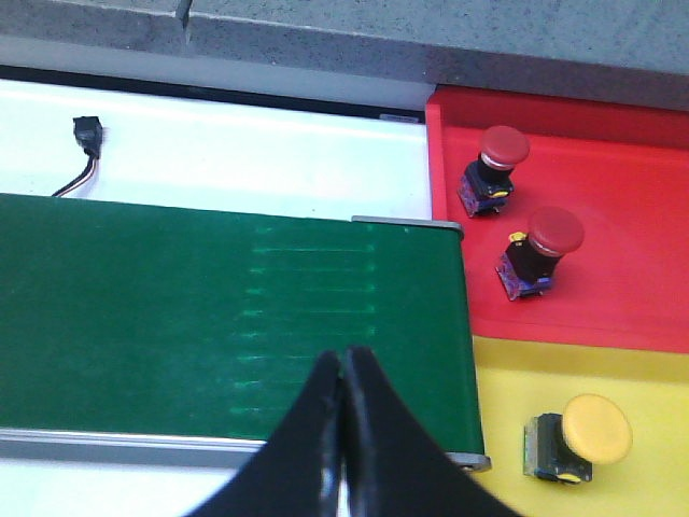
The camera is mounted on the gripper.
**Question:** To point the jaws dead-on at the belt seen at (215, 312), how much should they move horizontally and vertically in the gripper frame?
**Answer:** left 8.0 centimetres and down 7.8 centimetres

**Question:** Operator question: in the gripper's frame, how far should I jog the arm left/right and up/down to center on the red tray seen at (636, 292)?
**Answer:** right 23.4 centimetres and down 11.6 centimetres

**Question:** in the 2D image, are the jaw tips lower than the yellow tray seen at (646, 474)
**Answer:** no

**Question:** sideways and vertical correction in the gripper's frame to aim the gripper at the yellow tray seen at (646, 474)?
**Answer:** right 19.9 centimetres and down 19.6 centimetres

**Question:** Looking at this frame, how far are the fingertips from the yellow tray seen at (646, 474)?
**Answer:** 33.3 centimetres

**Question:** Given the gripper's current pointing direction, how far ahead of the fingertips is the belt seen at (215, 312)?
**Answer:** 18.6 centimetres

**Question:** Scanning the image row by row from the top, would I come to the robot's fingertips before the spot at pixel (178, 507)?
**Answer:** yes

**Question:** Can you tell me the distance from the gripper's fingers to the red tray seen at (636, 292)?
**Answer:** 39.6 centimetres

